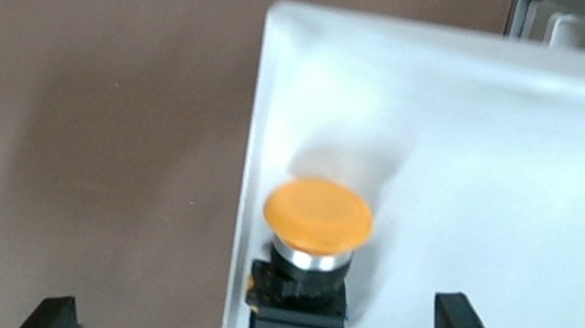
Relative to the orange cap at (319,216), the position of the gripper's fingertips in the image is lower.
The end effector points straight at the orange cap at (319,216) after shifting 1.9 centimeters right and 1.0 centimeters up.
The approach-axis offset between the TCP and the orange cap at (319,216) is 4.3 centimeters.
